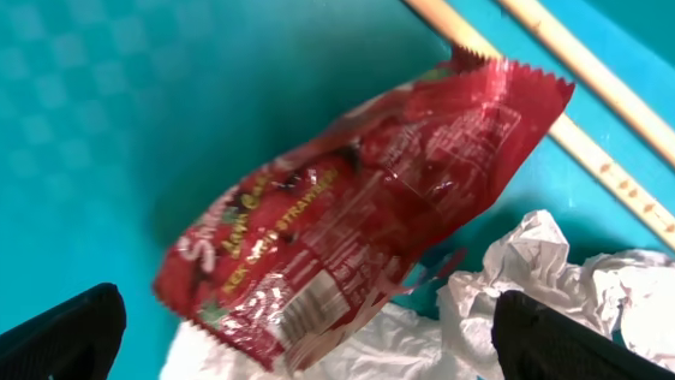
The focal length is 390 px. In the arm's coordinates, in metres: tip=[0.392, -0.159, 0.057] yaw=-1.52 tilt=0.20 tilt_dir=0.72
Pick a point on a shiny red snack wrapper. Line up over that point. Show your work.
Shiny red snack wrapper: pixel (291, 261)
Spot straight below the gripper: (313, 270)
Error right in the picture ≈ -0.007 m
Error up in the picture ≈ 0.002 m
Picture right, in the arm's axes = (cos(yaw), sin(yaw)) = (cos(-1.52), sin(-1.52)) = (0.051, -0.999)
Picture up, in the arm's axes = (-sin(yaw), cos(yaw)) = (0.999, 0.051)
Move = error right × picture right + error up × picture up = -0.007 × (0.051, -0.999) + 0.002 × (0.999, 0.051) = (0.002, 0.007) m
Target = tip + move = (0.392, -0.159) + (0.002, 0.007) = (0.394, -0.152) m
Length of the move = √(0.002² + 0.007²) = 0.007 m
Lined up already (within 0.02 m)? 0.007 < 0.02, so yes
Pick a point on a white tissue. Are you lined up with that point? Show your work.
White tissue: pixel (633, 280)
Spot straight below the gripper: (313, 270)
Error right in the picture ≈ 0.097 m
Error up in the picture ≈ -0.007 m
Picture right, in the arm's axes = (cos(yaw), sin(yaw)) = (cos(-1.52), sin(-1.52)) = (0.051, -0.999)
Picture up, in the arm's axes = (-sin(yaw), cos(yaw)) = (0.999, 0.051)
Move = error right × picture right + error up × picture up = 0.097 × (0.051, -0.999) + (-0.007) × (0.999, 0.051) = (-0.002, -0.097) m
Target = tip + move = (0.392, -0.159) + (-0.002, -0.097) = (0.390, -0.256) m
Length of the move = √((-0.002)² + (-0.097)²) = 0.097 m
Lined up (within 0.02 m)? 0.097 ≥ 0.02, so no
